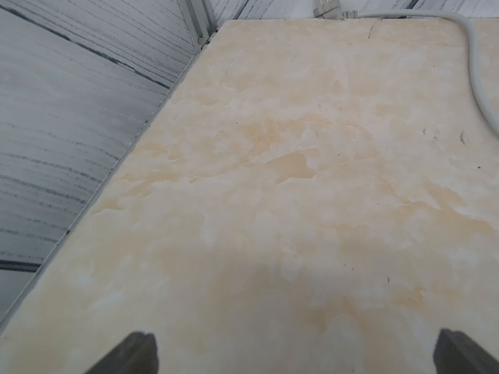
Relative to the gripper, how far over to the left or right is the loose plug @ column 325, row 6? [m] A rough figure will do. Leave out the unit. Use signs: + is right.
0.05
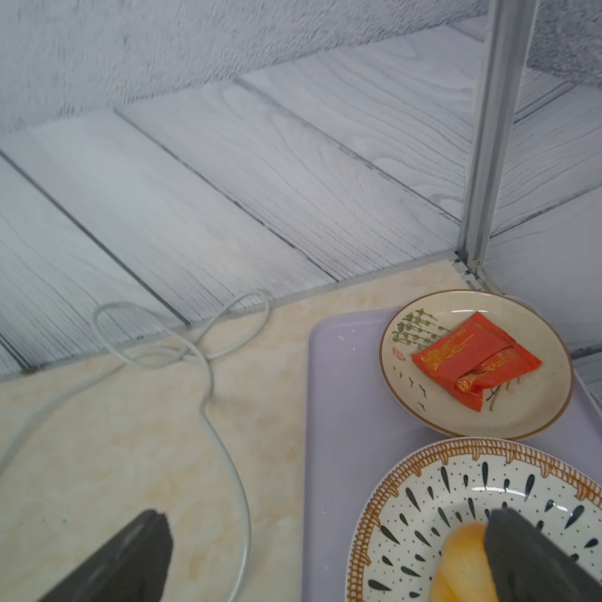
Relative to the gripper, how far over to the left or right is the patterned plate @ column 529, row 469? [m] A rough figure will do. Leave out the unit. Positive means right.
0.15
